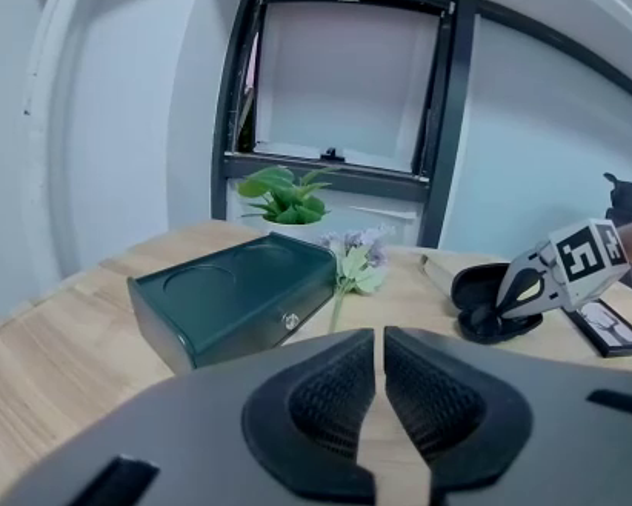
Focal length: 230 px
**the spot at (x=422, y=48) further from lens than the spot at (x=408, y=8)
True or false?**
true

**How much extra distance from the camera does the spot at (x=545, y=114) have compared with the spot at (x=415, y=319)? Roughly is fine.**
27 centimetres

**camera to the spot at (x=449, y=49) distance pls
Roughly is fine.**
58 centimetres

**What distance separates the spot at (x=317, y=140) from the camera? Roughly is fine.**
100 centimetres

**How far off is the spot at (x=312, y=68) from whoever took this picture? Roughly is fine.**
85 centimetres

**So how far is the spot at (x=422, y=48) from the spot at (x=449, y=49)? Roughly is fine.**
17 centimetres

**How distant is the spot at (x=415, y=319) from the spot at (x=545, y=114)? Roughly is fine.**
118 centimetres

